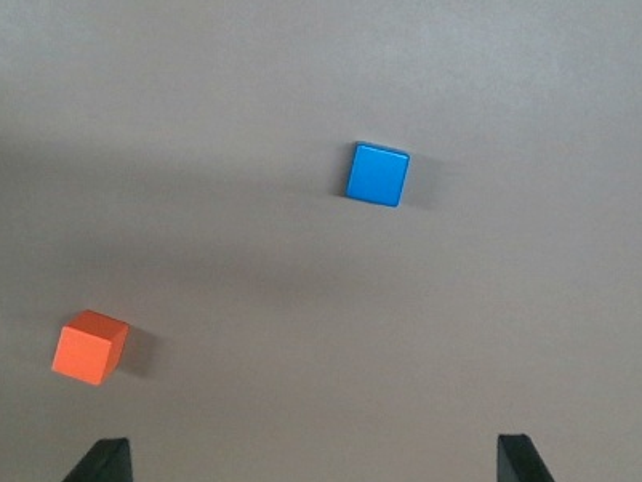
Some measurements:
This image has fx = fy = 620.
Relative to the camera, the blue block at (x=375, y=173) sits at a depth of 22.3 in.
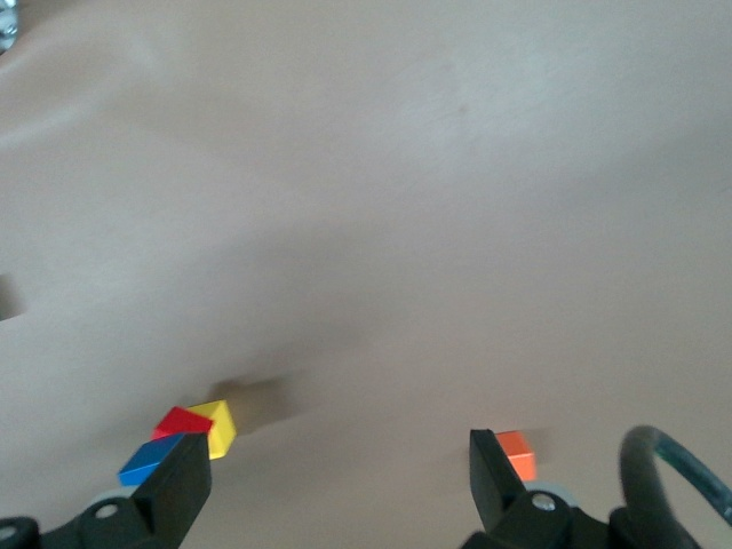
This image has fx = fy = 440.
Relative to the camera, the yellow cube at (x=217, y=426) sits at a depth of 20.3 in.
